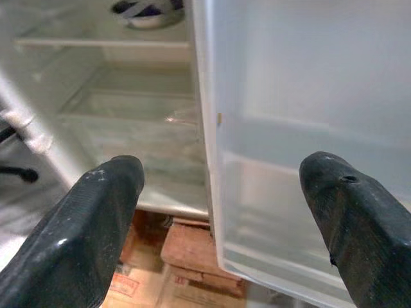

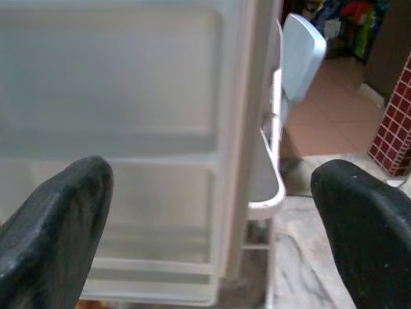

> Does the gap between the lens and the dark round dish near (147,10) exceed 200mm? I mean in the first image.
yes
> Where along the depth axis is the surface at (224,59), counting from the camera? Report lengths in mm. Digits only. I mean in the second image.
326
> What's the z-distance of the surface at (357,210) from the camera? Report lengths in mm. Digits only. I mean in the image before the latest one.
67
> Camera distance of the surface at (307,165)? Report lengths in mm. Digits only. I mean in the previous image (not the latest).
98
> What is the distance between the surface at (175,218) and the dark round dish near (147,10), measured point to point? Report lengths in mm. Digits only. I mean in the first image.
493
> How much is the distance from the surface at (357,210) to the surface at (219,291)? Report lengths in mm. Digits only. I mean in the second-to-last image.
804
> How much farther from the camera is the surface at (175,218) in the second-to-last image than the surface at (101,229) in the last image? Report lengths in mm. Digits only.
611
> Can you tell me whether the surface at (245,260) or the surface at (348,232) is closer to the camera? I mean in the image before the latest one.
surface at (348,232)
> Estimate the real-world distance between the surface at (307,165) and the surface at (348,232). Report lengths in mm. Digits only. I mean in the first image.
32
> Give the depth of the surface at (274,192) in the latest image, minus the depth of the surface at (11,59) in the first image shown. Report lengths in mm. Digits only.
243
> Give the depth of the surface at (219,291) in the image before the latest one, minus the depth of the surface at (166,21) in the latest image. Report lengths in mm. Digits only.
470
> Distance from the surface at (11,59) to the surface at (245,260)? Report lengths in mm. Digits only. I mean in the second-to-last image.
554
